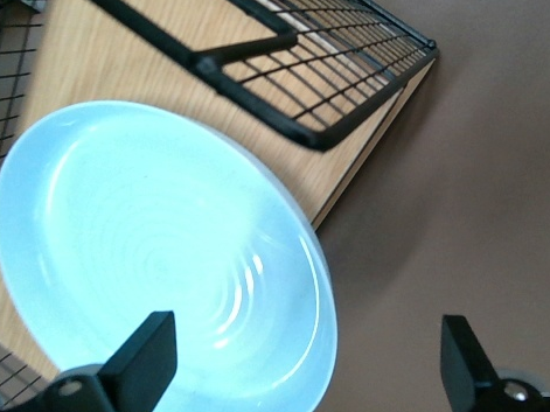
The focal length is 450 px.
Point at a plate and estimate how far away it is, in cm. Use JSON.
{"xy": [133, 211], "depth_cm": 22.2}
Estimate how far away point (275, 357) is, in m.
0.219
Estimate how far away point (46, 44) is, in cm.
20.9
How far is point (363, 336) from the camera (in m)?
0.408
